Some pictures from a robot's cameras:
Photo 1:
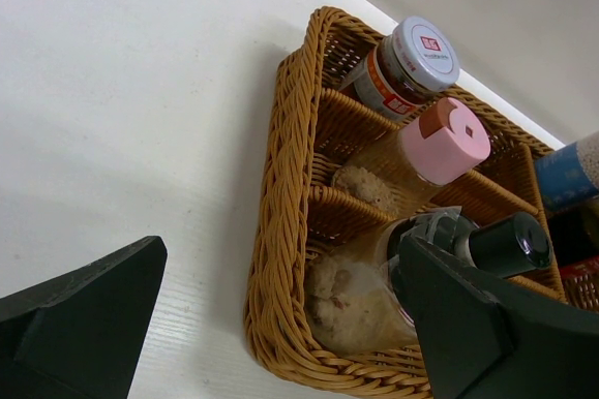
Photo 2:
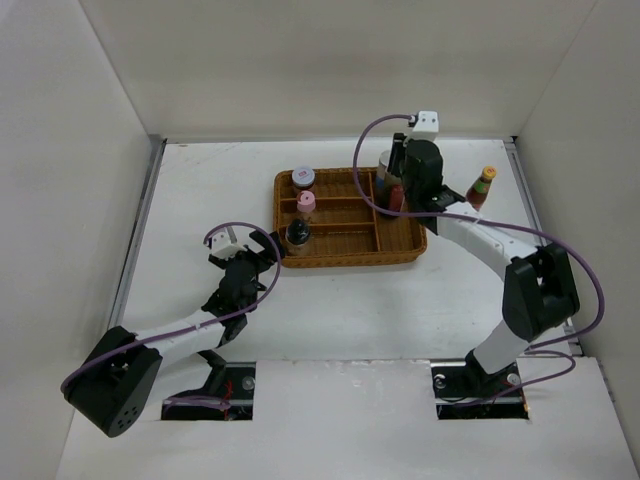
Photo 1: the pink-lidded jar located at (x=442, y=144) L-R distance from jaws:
3.7 inches to the right
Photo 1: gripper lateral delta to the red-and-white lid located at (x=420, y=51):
3.8 inches to the right
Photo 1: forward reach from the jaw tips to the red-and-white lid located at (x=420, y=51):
7.4 inches
